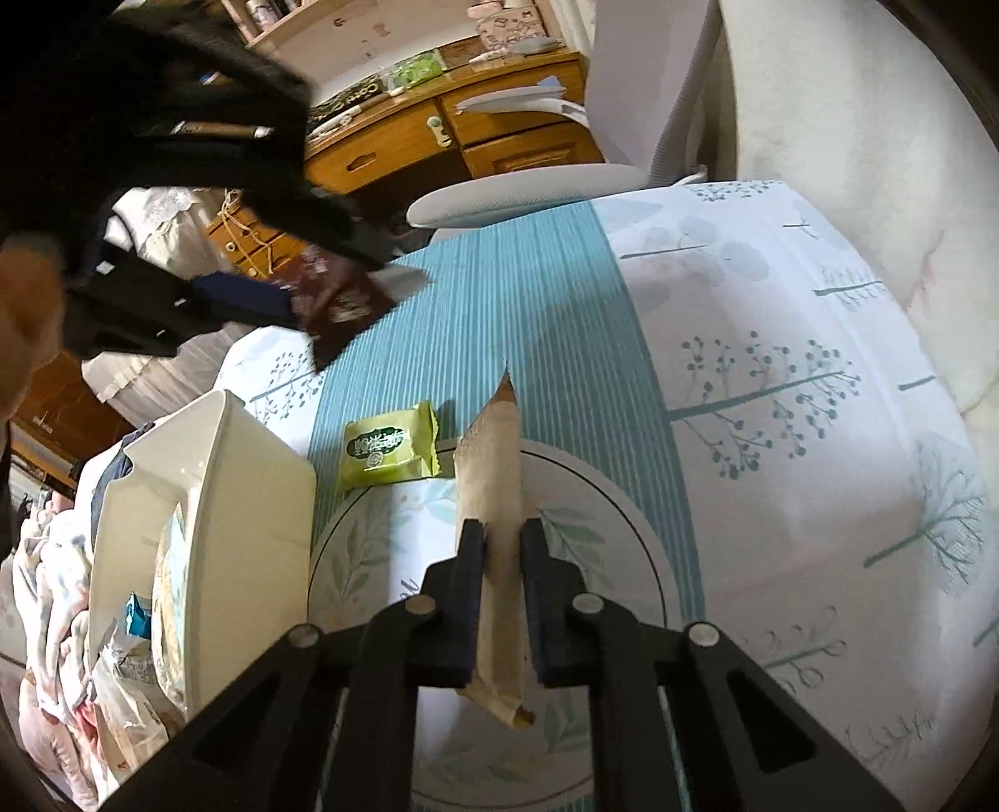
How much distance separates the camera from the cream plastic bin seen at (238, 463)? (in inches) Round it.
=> About 6 in
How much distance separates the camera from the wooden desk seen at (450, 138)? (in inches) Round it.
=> About 28 in
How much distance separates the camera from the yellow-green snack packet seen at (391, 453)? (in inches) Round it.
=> About 8 in
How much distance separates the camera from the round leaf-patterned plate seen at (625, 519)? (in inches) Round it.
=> About 6 in
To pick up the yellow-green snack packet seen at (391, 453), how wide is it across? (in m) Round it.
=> About 0.04 m
